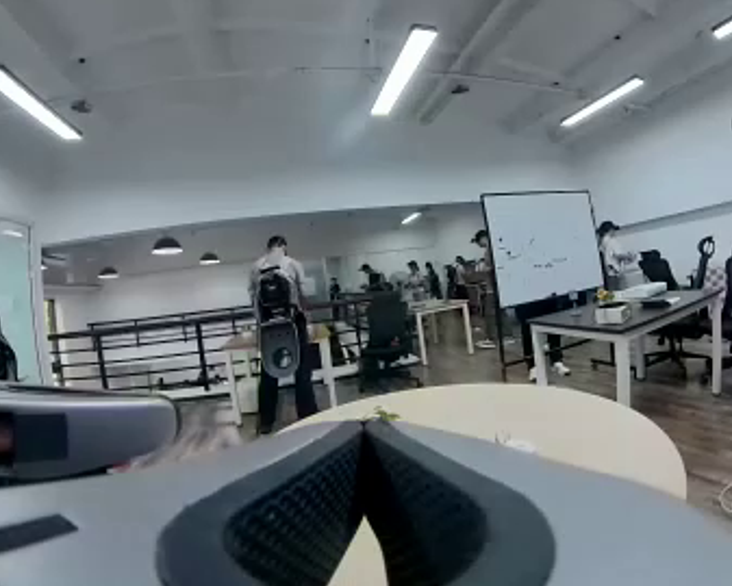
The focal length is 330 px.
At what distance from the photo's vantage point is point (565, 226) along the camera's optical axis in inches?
100.09

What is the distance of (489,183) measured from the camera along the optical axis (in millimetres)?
4476

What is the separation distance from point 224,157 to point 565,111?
4933 mm

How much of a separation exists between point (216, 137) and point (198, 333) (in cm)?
237.6

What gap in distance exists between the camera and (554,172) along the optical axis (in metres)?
4.726

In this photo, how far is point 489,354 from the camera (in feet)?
13.439

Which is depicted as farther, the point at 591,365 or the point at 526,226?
the point at 591,365

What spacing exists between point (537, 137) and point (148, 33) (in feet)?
18.012

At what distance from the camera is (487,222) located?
2372 mm

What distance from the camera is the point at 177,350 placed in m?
3.702

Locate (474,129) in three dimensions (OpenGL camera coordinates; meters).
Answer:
(1.638, 2.427, -4.407)

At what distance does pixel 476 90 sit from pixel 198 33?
334.1 cm

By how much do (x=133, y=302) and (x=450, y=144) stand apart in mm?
5012

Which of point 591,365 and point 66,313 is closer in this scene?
point 591,365

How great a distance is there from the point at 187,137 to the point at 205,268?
1759 millimetres

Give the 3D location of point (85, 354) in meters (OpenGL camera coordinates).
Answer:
(-3.442, -0.841, -3.329)

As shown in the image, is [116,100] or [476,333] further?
[476,333]

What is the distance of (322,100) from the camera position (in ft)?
11.911

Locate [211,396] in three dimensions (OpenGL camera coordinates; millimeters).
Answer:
(-1804, -1242, -3621)

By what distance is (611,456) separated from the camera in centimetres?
54.5

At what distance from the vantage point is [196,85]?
296.9cm

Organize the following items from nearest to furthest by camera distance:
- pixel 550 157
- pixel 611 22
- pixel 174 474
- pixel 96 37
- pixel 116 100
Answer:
pixel 174 474 → pixel 96 37 → pixel 611 22 → pixel 116 100 → pixel 550 157

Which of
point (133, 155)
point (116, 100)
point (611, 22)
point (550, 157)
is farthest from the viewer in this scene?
point (550, 157)
